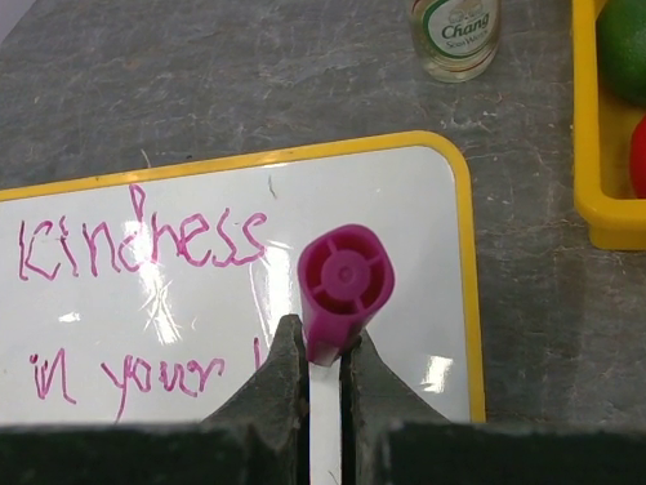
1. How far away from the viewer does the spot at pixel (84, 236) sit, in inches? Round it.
Approximately 10 in.
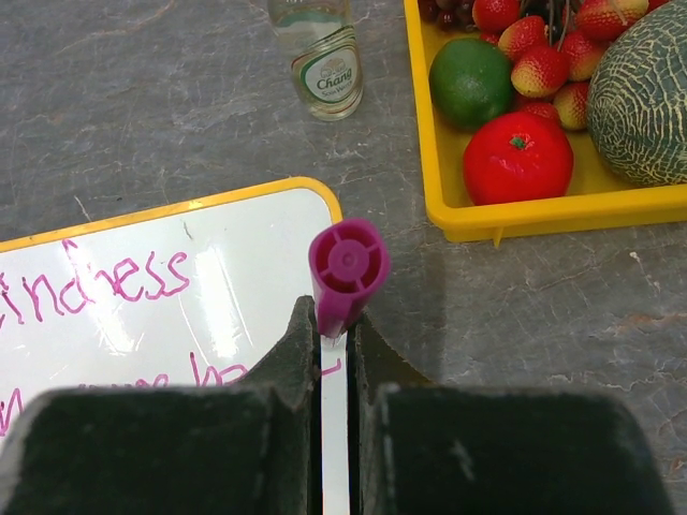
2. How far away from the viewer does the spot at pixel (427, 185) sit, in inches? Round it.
Approximately 12 in.
